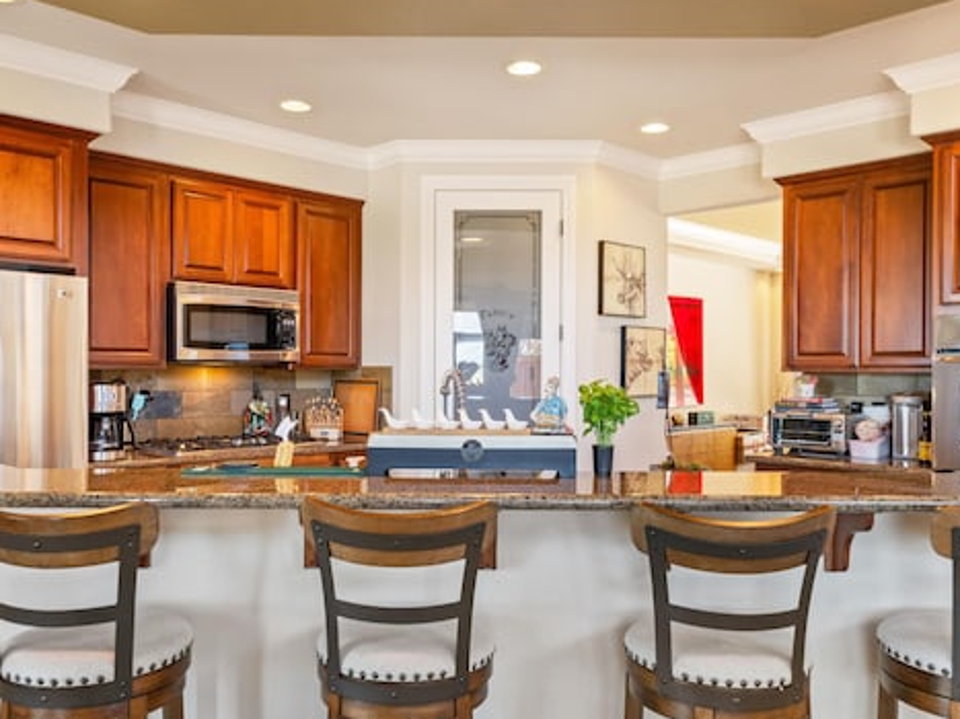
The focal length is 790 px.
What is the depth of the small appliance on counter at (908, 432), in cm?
395.5
